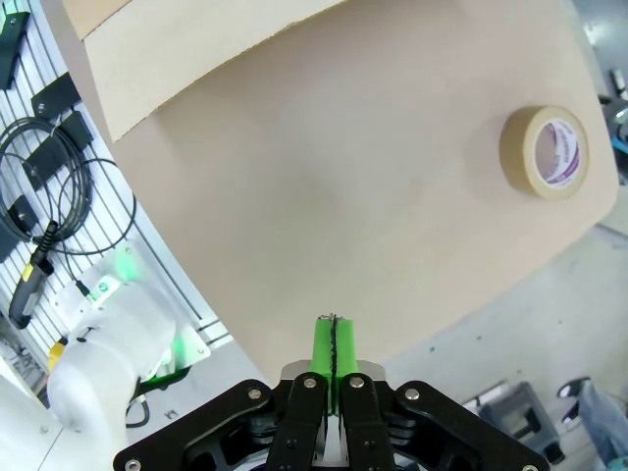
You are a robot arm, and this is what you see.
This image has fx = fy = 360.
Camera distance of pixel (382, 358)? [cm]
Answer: approx. 44.2 centimetres
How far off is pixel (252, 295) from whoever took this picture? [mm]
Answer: approx. 404 millimetres
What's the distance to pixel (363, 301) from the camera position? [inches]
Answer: approx. 16.4 inches
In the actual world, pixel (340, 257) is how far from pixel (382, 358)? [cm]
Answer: approx. 15.3 centimetres
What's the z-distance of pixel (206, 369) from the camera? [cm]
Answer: approx. 130.7 centimetres
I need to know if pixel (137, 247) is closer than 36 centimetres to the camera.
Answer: no
